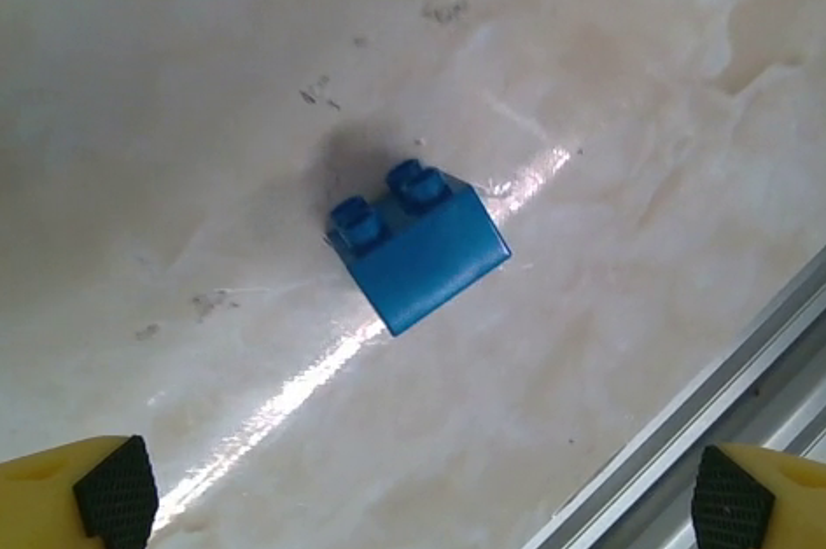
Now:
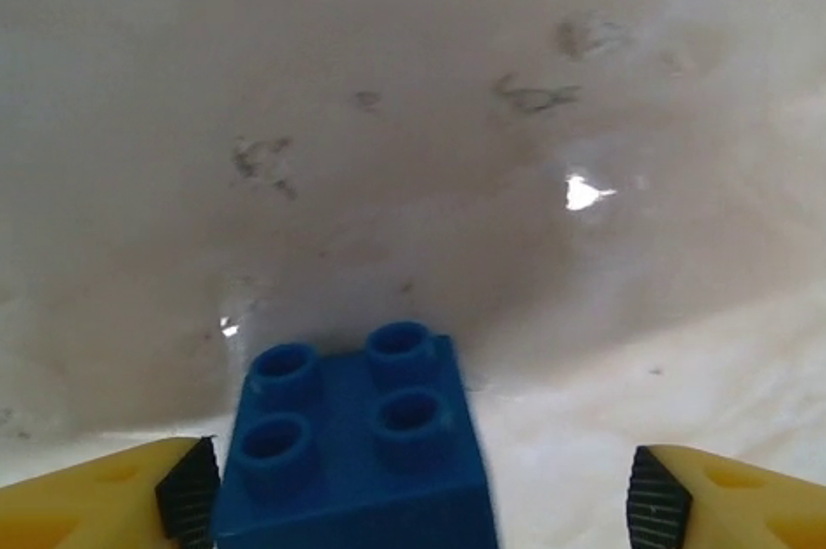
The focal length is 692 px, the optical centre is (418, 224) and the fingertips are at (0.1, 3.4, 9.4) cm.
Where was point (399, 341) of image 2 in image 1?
[408, 177]
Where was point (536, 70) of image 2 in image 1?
out of view
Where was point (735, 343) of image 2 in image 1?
[620, 121]
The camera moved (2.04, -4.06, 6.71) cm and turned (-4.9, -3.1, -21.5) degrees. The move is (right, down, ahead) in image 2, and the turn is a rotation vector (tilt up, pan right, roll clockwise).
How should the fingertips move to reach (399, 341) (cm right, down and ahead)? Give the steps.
In image 1: (408, 177)
Lens distortion: small
Corrected for the turn = (408, 177) rotated by (4.9, 3.1, 21.5) degrees = (474, 125)
Shift in y = 125 - 341 = -216 px
Pixels from centre = 125 - 224 = -99 px
Depth = (focal length · move down - pixels from centre · move ahead) / shift = (692 · (-4.06) - (-99) · 6.71) / (-216) = (-2809.52 - (-664.29)) / (-216) = -2145.23 / (-216) = 9.9 cm
Right of the camera = (x - centre x) · depth / focal length = (399 - 418) · 9.9 / 692 = -0.3 cm
Down from the camera = (y - centre y) · depth / focal length = (341 - 224) · 9.9 / 692 = 1.7 cm
From the fingertips = (right, down, depth) - fingertips = (-0.3, 1.7, 9.9) - (0.1, 3.4, 9.4) = (-0.4, -1.7, 0.5) cm
Between the fingers? maybe
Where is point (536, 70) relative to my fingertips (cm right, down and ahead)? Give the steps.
In image 1: out of view, so can't triangulate
Depth by eye ≈ 9.3 cm
Right of the camera = (x - centre x) · depth / focal length = (536 - 418) · 9.3 / 692 = 1.6 cm
Down from the camera = (y - centre y) · depth / focal length = (70 - 224) · 9.3 / 692 = -2.1 cm
From the fingertips = (right, down, depth) - fingertips = (1.6, -2.1, 9.3) - (0.1, 3.4, 9.4) = (1.5, -5.5, -0.1) cm
Between the fingers? no
